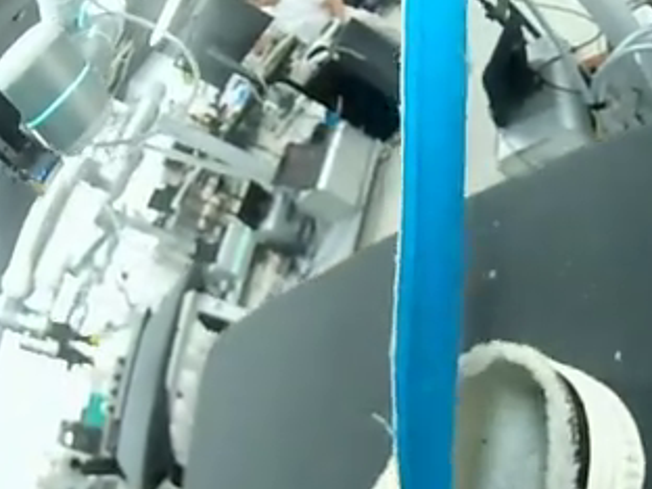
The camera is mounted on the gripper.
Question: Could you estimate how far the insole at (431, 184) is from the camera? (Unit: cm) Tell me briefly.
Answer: Looks like 6.8 cm.

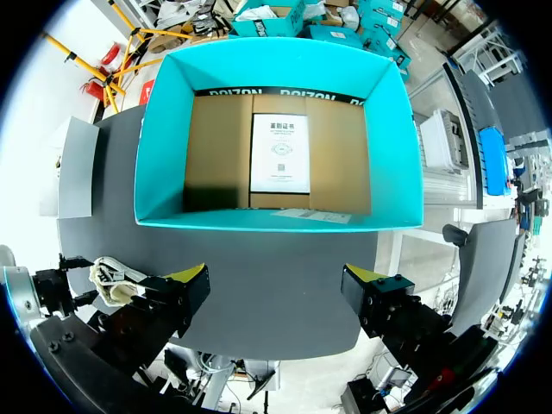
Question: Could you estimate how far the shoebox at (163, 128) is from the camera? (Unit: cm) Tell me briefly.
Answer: Looks like 24.1 cm.

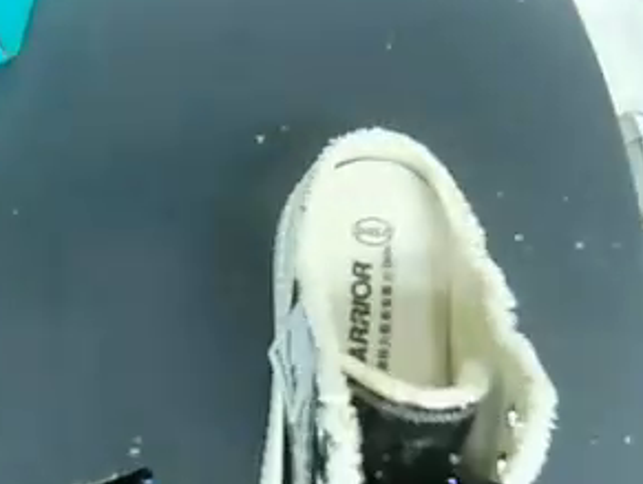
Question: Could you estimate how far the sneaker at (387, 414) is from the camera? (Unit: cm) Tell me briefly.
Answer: Looks like 14.0 cm.

